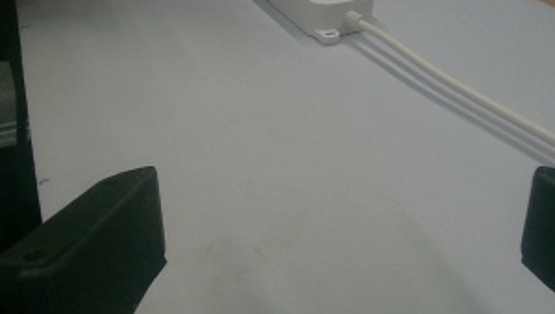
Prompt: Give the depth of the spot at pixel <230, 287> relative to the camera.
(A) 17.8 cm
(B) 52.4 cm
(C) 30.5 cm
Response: (A) 17.8 cm

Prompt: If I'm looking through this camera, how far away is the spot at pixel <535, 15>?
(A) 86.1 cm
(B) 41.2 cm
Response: (B) 41.2 cm

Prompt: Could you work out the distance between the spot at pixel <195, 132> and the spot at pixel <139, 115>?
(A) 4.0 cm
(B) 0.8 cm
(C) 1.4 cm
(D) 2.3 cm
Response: (A) 4.0 cm

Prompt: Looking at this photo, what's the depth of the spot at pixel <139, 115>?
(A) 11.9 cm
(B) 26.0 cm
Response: (B) 26.0 cm

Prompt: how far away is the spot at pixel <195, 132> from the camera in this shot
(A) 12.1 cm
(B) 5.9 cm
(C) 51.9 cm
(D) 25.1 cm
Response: (D) 25.1 cm

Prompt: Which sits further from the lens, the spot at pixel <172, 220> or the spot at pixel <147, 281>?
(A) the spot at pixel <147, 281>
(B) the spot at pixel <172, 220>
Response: (B) the spot at pixel <172, 220>

